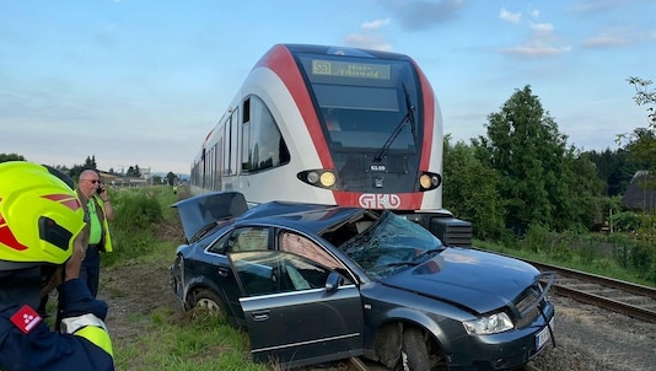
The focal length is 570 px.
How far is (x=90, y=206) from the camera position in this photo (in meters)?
5.97

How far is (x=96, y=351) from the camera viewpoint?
5.65ft

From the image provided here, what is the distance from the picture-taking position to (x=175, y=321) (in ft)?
23.6

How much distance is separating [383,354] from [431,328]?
70 centimetres

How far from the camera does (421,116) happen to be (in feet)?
28.4

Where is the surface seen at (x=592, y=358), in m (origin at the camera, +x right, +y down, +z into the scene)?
(2.75, 1.79, 5.90)

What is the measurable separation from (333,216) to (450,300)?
1.84 metres

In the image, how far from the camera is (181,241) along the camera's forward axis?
16902 mm

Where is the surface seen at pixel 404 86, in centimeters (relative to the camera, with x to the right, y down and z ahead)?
(119, -153, 886)

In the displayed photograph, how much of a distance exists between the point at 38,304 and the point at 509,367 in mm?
3855

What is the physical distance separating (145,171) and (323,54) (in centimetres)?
5374

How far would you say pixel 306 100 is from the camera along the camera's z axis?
27.1 ft

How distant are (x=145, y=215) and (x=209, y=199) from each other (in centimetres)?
1056

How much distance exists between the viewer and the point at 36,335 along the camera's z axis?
1.60m

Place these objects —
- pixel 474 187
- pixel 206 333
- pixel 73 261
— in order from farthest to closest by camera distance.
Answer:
pixel 474 187
pixel 206 333
pixel 73 261

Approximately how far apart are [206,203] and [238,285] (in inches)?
116

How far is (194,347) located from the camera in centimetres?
594

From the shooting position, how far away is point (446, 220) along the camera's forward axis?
7980 millimetres

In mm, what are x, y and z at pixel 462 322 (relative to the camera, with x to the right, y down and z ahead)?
(1065, 1085, 4496)

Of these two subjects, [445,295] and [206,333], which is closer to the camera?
[445,295]

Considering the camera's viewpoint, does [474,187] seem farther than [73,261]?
Yes

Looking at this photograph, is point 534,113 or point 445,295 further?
point 534,113

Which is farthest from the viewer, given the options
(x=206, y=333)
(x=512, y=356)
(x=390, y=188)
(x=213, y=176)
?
(x=213, y=176)
